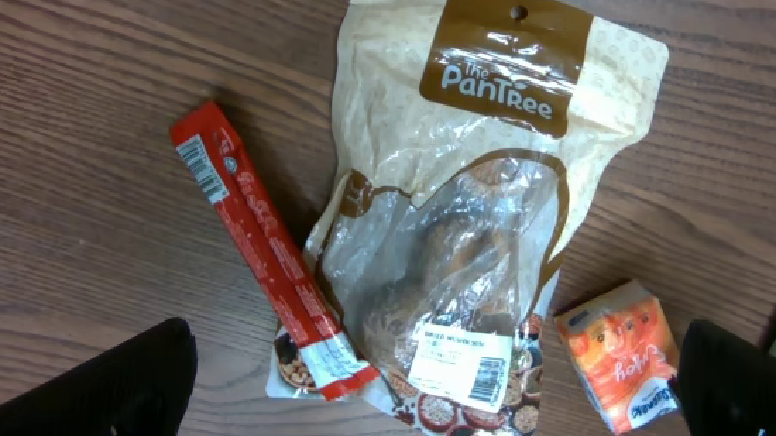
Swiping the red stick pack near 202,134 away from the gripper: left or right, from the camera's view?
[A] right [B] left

[B]

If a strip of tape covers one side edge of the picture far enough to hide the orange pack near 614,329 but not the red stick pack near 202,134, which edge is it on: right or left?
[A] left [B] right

[B]

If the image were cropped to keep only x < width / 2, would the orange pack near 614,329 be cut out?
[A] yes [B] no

[A]

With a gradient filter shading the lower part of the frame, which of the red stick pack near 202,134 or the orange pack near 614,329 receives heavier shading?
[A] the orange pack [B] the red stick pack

[A]

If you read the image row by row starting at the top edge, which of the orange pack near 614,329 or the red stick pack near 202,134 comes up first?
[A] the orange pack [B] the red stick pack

[B]

